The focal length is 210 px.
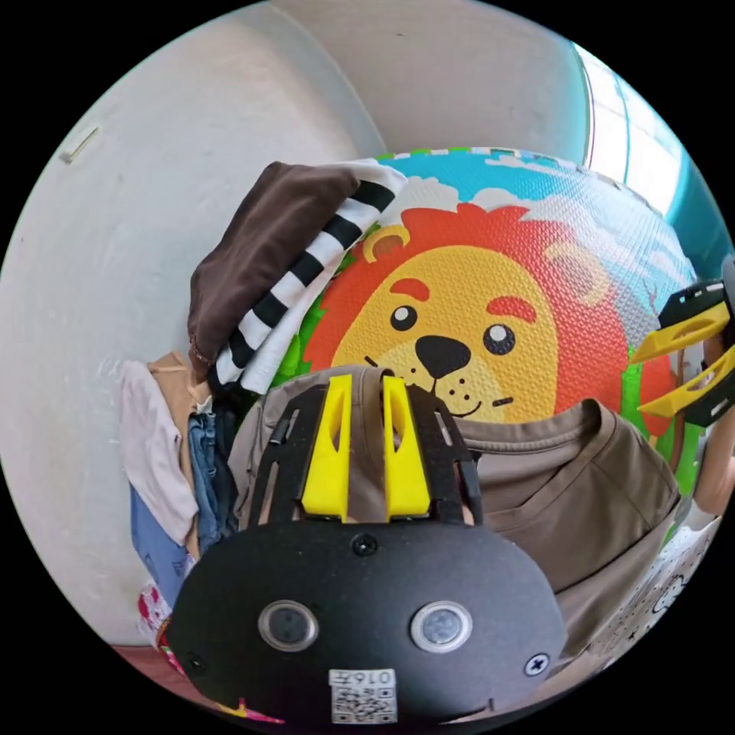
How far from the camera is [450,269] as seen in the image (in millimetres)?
241

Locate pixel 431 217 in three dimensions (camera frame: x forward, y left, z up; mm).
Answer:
(274, -92, 244)

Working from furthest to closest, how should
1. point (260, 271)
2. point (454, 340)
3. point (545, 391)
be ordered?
point (260, 271) → point (454, 340) → point (545, 391)

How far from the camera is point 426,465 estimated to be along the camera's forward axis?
0.072m

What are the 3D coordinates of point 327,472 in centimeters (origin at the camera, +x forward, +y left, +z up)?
(7.0, 1.6, -3.4)

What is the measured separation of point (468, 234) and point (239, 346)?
1.204 feet

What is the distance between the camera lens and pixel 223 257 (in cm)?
38.5

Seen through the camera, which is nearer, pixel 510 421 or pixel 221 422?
pixel 510 421

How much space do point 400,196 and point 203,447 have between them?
58.5cm

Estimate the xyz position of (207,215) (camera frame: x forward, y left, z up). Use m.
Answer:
(0.429, 0.506, 0.487)

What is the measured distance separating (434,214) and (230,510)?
2.195 feet

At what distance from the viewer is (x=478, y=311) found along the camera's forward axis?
214mm

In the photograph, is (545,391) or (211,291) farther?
(211,291)

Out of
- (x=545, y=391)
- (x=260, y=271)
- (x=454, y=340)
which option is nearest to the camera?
(x=545, y=391)

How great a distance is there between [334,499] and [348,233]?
13.05 inches

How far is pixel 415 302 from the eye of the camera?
256 millimetres

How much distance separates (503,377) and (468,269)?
137mm

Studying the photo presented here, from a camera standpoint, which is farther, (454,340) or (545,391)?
(454,340)

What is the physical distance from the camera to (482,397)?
192 mm

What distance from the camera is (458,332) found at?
0.221 metres

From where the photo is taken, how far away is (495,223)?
22.2 cm

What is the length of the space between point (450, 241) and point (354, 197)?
0.549ft

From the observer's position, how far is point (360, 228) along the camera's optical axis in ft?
0.922
